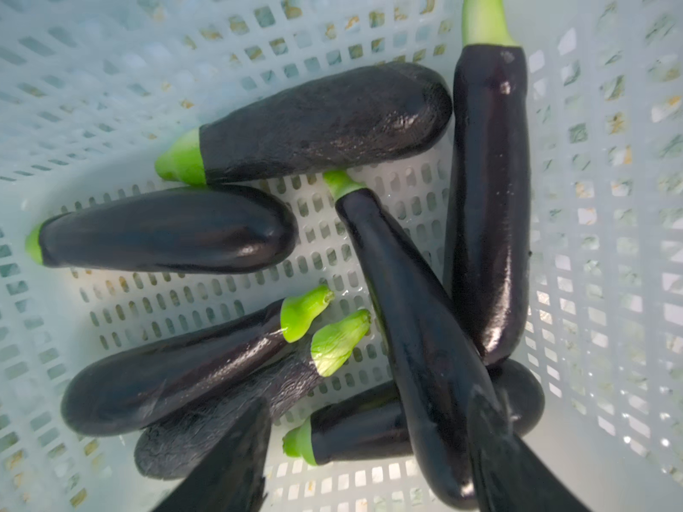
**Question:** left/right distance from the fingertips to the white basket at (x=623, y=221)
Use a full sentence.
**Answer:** The horizontal offset in the image from the tool tip to the white basket at (x=623, y=221) is 9.9 cm to the right.

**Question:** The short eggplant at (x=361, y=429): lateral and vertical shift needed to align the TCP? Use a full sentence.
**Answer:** You point straight at the short eggplant at (x=361, y=429) after moving 0.1 cm to the left and 6.2 cm down.

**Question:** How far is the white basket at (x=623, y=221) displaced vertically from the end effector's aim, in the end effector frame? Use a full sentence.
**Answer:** Seen from the wrist camera, the white basket at (x=623, y=221) sits off the gripper axis vertically, at 4.8 cm up.

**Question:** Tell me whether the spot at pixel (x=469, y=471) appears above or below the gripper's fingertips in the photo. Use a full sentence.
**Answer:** In the photo, the spot at pixel (x=469, y=471) is below the gripper's fingertips.

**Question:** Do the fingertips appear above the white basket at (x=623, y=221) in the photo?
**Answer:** No.

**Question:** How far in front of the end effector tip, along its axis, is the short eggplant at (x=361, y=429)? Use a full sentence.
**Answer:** The gripper's remaining advance to be level with the short eggplant at (x=361, y=429) is 3.6 cm.

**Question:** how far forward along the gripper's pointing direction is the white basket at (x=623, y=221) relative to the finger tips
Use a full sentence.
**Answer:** Looking down the gripper's axis, the fingertips are behind the white basket at (x=623, y=221) by 4.1 cm.

